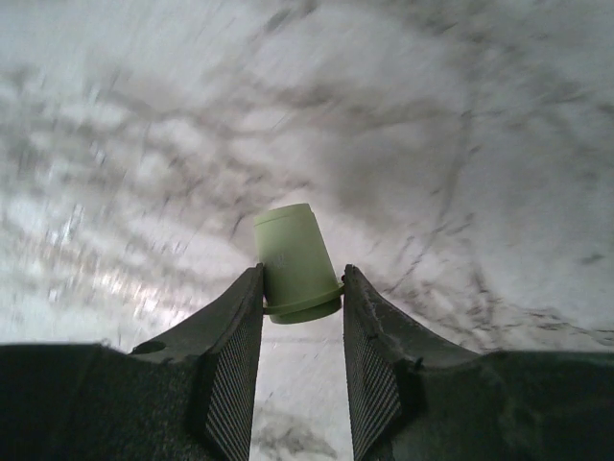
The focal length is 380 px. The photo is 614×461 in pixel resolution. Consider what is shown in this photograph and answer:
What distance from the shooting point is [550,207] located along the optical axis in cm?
21.6

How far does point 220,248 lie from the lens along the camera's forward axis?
0.709 ft

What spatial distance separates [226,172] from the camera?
0.675ft

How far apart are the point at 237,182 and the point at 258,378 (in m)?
0.124

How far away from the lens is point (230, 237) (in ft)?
0.705

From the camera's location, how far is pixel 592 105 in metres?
0.203

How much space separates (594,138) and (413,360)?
0.705 ft

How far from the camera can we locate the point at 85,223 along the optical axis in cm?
21.1

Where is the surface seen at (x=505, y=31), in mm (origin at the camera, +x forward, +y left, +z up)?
(192, -101, 104)

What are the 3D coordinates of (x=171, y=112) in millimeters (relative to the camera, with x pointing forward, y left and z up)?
(197, 73, 63)

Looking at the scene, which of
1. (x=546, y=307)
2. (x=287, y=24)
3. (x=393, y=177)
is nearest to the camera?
(x=287, y=24)

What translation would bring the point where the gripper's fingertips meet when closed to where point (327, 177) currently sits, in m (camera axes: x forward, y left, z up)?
(0.059, -0.016, 0.049)

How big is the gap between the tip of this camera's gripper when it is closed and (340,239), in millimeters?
73

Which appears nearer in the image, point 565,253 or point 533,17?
point 533,17

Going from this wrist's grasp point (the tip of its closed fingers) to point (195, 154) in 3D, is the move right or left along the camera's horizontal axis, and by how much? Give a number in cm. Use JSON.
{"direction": "left", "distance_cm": 5.6}

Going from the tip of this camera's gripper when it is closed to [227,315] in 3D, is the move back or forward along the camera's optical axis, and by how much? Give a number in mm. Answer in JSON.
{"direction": "back", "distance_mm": 54}

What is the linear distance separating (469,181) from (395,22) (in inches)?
3.67

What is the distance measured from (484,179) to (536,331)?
106mm

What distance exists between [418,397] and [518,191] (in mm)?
199

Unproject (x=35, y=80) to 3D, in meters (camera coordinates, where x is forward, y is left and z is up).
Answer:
(0.191, 0.140, 0.078)

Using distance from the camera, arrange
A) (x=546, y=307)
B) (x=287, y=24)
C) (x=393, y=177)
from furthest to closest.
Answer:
(x=546, y=307)
(x=393, y=177)
(x=287, y=24)

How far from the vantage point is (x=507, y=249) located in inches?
8.72

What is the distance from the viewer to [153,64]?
0.191m

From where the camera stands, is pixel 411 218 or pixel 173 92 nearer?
pixel 173 92

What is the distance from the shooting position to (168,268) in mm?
219

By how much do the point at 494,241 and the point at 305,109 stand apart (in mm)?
133

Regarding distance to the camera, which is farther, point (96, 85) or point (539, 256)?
point (539, 256)
